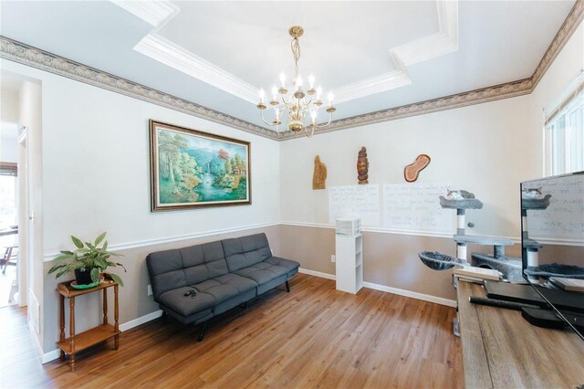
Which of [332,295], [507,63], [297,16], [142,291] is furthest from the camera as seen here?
[332,295]

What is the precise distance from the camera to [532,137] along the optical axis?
2.45 metres

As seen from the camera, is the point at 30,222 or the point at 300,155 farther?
the point at 300,155

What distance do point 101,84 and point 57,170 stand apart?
94 cm

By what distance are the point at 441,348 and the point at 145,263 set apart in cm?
315

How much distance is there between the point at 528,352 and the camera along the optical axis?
91cm

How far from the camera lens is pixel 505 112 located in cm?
264

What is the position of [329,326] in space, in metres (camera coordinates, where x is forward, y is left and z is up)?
(2.56, -0.42, -1.45)

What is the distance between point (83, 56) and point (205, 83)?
3.38 feet

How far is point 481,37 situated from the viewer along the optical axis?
6.09 ft

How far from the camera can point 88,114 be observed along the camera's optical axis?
2262 mm

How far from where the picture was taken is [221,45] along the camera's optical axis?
216 cm

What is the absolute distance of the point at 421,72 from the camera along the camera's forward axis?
2367 mm

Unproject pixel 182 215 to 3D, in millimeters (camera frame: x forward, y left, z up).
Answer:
(2990, 1413, -276)

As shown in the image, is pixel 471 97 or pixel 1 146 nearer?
pixel 471 97

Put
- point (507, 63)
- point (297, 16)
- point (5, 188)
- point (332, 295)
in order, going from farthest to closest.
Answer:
1. point (5, 188)
2. point (332, 295)
3. point (507, 63)
4. point (297, 16)

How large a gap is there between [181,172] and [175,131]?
1.67ft

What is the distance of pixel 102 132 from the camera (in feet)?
7.71

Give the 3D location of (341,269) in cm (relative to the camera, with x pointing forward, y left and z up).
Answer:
(347, -74, -112)

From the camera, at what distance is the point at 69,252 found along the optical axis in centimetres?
198

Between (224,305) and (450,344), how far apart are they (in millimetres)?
2255

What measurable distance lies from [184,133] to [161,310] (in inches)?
83.9

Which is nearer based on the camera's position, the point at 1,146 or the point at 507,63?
the point at 507,63
